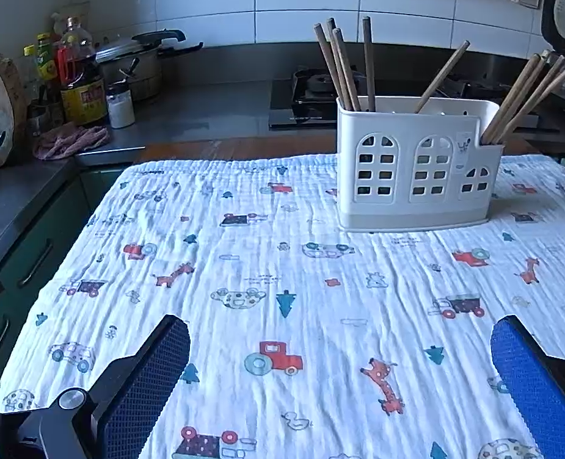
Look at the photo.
Input: Need depth of the point at [93, 57] from the camera.
(A) 3303 mm (B) 6700 mm (C) 1628 mm (D) 803 mm
Output: D
Input: Estimate the distance between the camera and the point at [165, 282].
(A) 1602 mm (B) 3330 mm (C) 771 mm (D) 371 mm
Output: D
Input: Is the point at [294, 342] less than 200 mm out from the lens?
(A) No (B) Yes
Output: A
Input: Is the point at [106, 179] less than 1000 mm away from where the picture was taken?
(A) No (B) Yes
Output: B
Input: Which of the point at [415, 294] and the point at [408, 434] is at the front, depth-wise?
(A) the point at [415, 294] (B) the point at [408, 434]
Output: B
Input: What's the depth to the point at [290, 76]?
(A) 1131 mm (B) 2295 mm
Output: A
